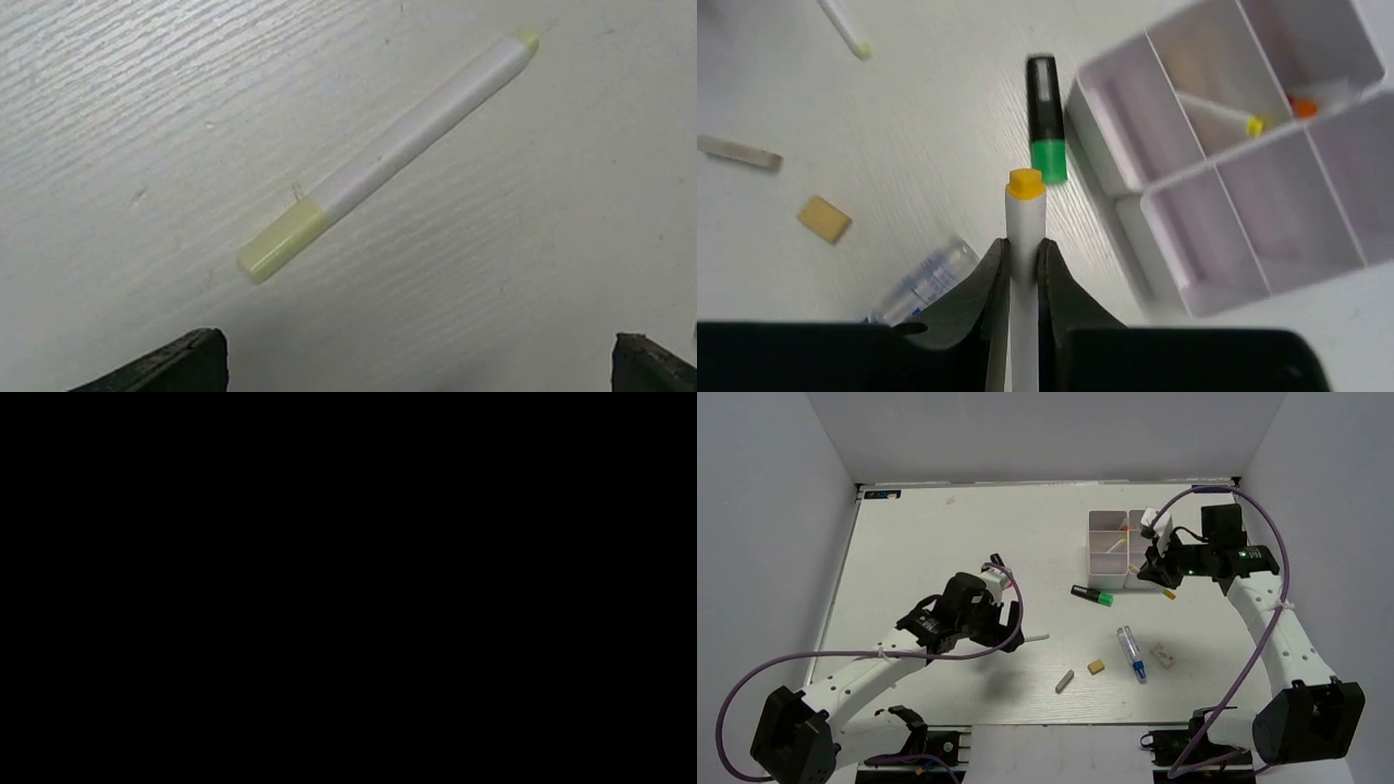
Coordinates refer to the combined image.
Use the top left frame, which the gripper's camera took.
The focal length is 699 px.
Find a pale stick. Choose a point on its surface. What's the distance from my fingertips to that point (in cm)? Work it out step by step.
Where the fingertips would meet: at (415, 347), depth ≈ 14.9 cm
Pale stick: at (392, 155), depth ≈ 23.3 cm
Ahead = object depth - fingertip depth = 23.3 - 14.9 = 8.4 cm
Right of the fingertips ≈ -1.1 cm
Down from the fingertips ≈ -5.5 cm
Straight-line distance = sqrt(ahead^2 + right^2 + down^2) = sqrt(8.4^2 + (-1.1)^2 + (-5.5)^2) = 10.1 cm
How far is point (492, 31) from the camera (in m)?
0.238
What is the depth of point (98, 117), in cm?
21.0
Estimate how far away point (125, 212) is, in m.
0.216
